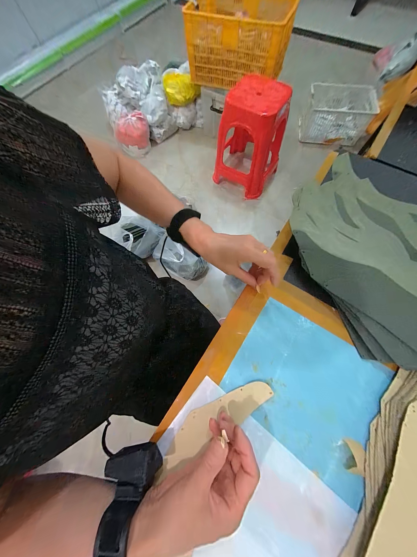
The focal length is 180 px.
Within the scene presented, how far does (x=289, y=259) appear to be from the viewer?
33.4 centimetres

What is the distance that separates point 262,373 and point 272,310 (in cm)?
10.2

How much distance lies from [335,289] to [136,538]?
0.39 metres

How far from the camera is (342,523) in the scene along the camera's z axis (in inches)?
8.73

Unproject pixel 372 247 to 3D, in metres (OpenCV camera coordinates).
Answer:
(0.273, -0.051, 0.294)

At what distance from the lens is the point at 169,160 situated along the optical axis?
1642 mm

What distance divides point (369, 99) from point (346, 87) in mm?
206

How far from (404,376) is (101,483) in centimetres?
45.4

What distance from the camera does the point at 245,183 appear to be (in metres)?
1.31

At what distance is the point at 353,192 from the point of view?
31.8 cm

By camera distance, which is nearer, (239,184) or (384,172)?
(384,172)

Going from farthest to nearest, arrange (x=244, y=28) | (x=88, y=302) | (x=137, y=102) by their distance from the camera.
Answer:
(x=137, y=102)
(x=244, y=28)
(x=88, y=302)

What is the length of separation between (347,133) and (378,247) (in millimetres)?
1808

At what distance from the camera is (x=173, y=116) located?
64.42 inches

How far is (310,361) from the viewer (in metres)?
0.28

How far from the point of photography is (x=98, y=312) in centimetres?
18.3

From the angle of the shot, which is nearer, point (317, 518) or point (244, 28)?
point (317, 518)

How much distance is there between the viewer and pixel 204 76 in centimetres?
134.8

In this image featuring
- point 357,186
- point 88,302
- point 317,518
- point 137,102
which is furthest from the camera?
point 137,102

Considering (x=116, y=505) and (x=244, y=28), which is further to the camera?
(x=244, y=28)

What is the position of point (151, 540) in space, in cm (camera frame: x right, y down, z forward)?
(-5.6, 25.8, 17.4)

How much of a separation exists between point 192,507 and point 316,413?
197mm

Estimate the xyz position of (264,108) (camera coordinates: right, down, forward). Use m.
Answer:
(0.297, -0.896, 0.930)
